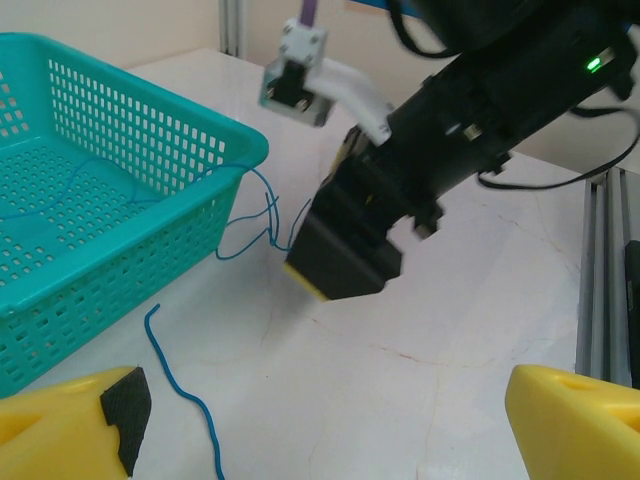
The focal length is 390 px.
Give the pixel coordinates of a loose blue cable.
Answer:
(185,395)

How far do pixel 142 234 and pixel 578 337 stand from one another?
0.348 metres

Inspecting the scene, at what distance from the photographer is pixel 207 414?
242 millimetres

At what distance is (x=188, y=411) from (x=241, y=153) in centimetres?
18.8

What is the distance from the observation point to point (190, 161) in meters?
0.349

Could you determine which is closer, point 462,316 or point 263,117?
point 462,316

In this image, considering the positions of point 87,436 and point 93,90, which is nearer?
point 87,436

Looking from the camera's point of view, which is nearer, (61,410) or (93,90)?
(61,410)

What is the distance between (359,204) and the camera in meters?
0.205

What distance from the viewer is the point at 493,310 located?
0.342 meters

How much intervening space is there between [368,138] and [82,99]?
1.109ft

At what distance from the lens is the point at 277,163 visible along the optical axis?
0.477 meters

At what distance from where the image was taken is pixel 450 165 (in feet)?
0.676

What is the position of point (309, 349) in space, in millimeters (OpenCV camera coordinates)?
(-8, 81, 290)

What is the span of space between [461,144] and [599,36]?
68 mm

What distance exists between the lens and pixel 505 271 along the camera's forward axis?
38.2 cm

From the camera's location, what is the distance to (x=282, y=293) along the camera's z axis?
327 mm

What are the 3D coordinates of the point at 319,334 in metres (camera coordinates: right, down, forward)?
(-0.001, 0.073, 0.301)
